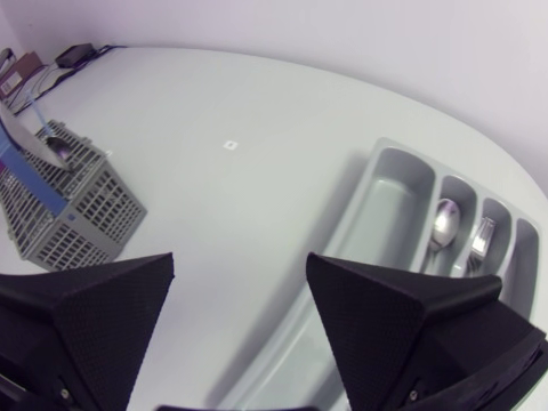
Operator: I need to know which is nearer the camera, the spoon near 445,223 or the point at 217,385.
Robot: The point at 217,385
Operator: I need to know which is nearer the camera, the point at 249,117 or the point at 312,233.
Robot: The point at 312,233
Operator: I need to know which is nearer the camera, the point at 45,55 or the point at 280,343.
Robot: The point at 280,343
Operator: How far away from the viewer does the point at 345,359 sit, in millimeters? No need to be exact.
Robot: Roughly 78 millimeters
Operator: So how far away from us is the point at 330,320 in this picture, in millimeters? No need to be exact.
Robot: Roughly 90 millimeters
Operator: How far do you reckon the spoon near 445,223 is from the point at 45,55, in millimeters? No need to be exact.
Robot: Roughly 2326 millimeters
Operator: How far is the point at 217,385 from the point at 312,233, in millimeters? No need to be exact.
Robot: Roughly 198 millimeters
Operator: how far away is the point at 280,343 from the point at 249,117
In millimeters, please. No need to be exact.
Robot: Roughly 340 millimeters
